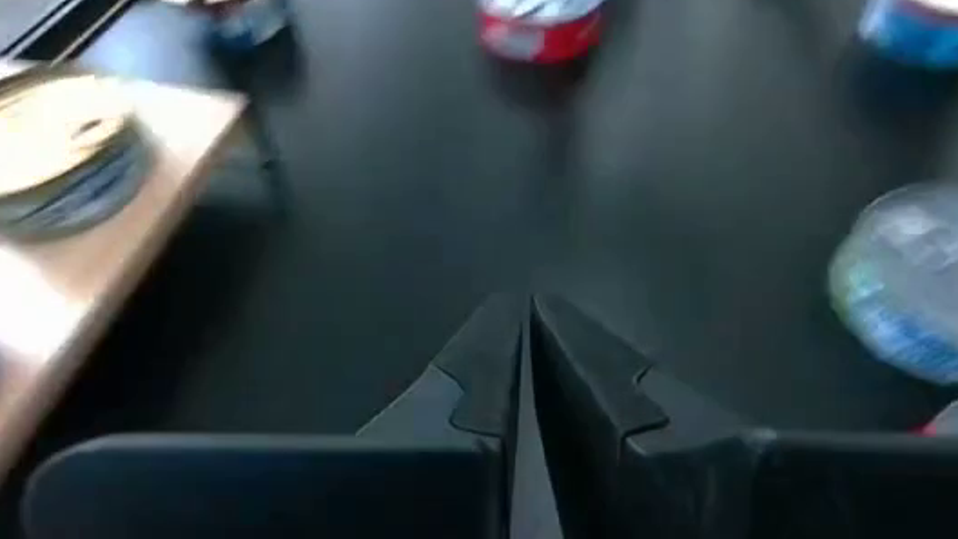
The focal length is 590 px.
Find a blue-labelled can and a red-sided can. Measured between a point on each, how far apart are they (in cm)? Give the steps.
Blue-labelled can: pixel (940, 265), depth: about 24.4 cm
Red-sided can: pixel (541, 0), depth: about 38.6 cm
Gap across the image: about 22.3 cm
Depth gap = 38.6 - 24.4 = 14.2 cm
Total distance = sqrt(gap across the image^2 + depth gap^2) = sqrt(22.3^2 + 14.2^2) = 26.4 cm
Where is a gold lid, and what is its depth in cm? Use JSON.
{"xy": [49, 122], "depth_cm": 25.5}
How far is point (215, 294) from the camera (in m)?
0.285
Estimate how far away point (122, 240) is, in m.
0.254
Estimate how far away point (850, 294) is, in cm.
25.5
